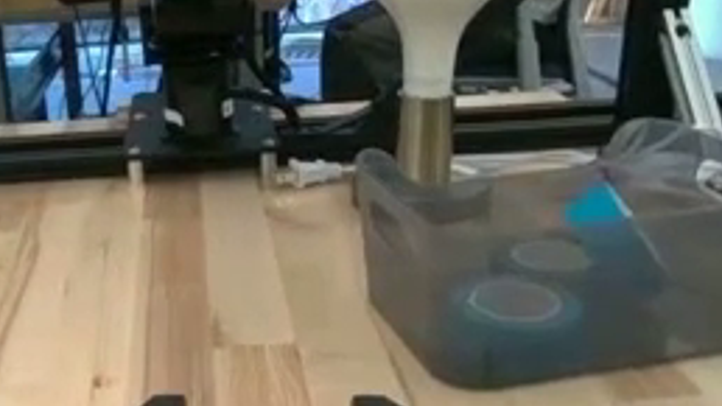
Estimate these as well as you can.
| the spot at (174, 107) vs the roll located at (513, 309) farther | the spot at (174, 107) |
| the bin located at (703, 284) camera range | 45.4 cm |
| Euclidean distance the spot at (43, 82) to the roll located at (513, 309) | 257.1 cm |
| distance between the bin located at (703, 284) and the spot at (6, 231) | 43.8 cm |
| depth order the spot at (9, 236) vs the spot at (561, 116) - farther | the spot at (561, 116) |
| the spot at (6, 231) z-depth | 61.4 cm |
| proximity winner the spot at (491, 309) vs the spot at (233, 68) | the spot at (491, 309) |
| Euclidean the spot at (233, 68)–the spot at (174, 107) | 5.9 cm |
